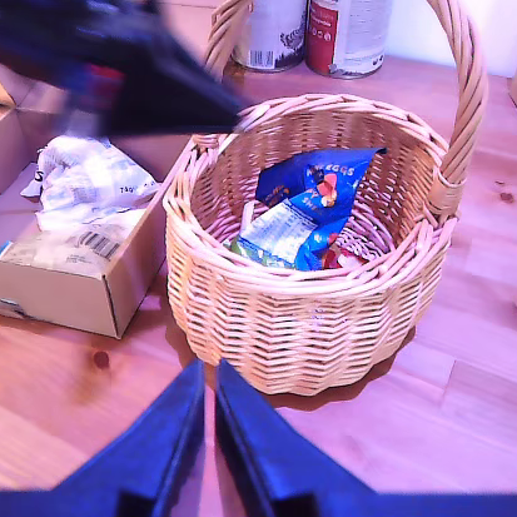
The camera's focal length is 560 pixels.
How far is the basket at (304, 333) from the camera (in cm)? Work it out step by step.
True span ≈ 23.7 cm
Edges: (192, 348), (480, 57)
Apparent span = √((480 - 192)² + (348 - 57)²) = 409 px
Distance from the camera = focal length · true span / apparent span = 560 · 23.7 / 409 = 32.4 cm
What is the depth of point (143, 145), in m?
0.550
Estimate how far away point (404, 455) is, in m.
0.356
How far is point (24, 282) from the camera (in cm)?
41.2
